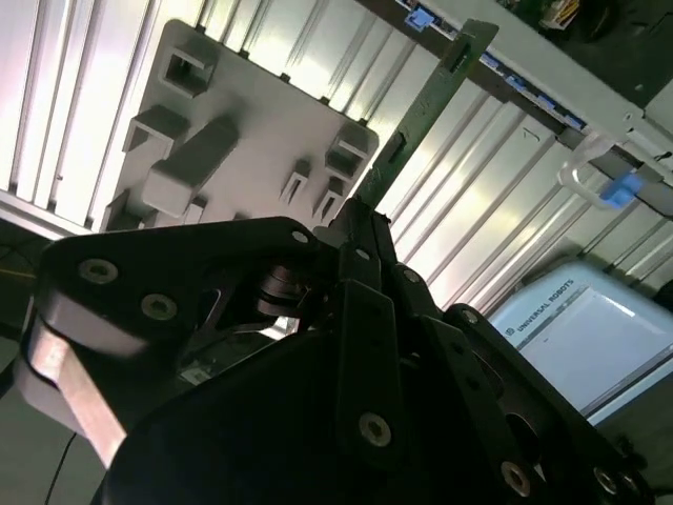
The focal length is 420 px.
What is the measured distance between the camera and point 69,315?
67mm

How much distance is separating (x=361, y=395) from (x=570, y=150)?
40.3 cm

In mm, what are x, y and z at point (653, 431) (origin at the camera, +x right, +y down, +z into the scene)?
(1465, 839, 1895)

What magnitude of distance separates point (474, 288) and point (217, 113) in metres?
0.332

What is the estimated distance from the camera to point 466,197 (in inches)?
16.53

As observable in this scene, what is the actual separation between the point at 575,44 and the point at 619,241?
238 millimetres

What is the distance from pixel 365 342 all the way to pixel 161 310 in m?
0.038

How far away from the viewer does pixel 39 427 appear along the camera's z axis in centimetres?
160.8

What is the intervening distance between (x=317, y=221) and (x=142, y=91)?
0.661 ft

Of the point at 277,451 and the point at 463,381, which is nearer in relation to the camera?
the point at 277,451

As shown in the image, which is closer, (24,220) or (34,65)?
(34,65)

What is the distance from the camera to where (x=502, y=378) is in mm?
107

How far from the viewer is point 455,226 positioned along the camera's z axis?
0.437 meters

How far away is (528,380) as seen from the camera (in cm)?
10.3

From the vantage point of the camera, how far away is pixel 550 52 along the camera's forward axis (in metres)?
0.193

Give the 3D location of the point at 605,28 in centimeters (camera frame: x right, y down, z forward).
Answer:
(17.7, -14.5, 27.0)

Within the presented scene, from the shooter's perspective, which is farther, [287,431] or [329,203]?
[329,203]

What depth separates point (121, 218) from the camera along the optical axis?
42.4 centimetres

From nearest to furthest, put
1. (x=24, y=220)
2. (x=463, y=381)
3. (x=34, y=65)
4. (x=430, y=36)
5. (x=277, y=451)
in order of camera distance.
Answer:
1. (x=277, y=451)
2. (x=463, y=381)
3. (x=430, y=36)
4. (x=34, y=65)
5. (x=24, y=220)

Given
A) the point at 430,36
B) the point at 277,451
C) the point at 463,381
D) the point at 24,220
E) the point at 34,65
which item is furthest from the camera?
the point at 24,220

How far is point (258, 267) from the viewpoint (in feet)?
0.341

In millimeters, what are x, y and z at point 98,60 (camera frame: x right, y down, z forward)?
(-208, -166, 363)
